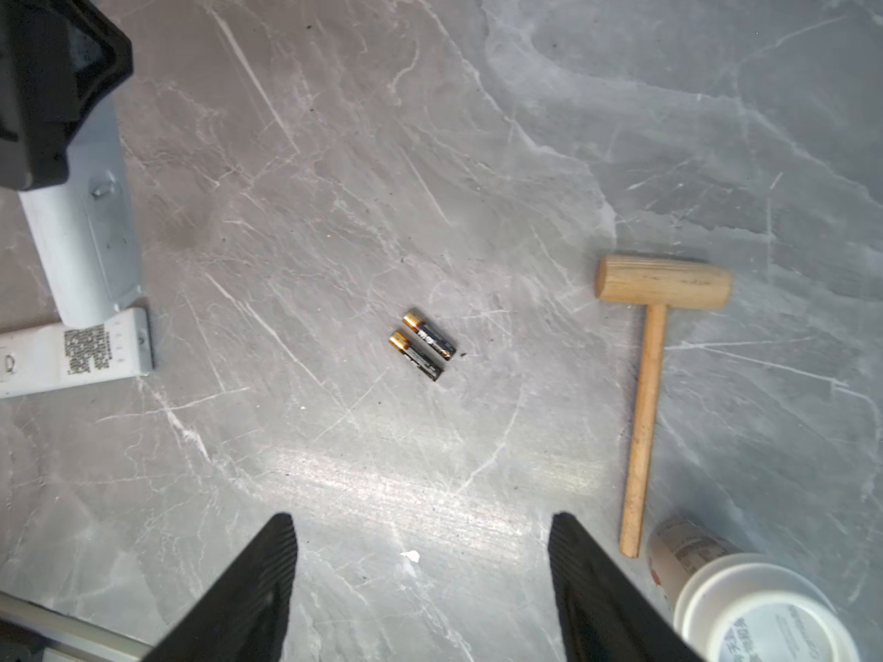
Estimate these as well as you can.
From the wrist camera view, is the wooden mallet near x=657, y=320 on the gripper's left side?
Options: No | Yes
Answer: No
Work out how far the gripper fingertips are from the jar near x=760, y=613.
Options: 18.4 centimeters | 8.8 centimeters
Answer: 18.4 centimeters
How far must I push the gripper forward so the fingertips line up with the wooden mallet near x=657, y=320?
Options: 20.7 centimeters | 14.5 centimeters | 10.2 centimeters | 29.5 centimeters
Answer: 14.5 centimeters
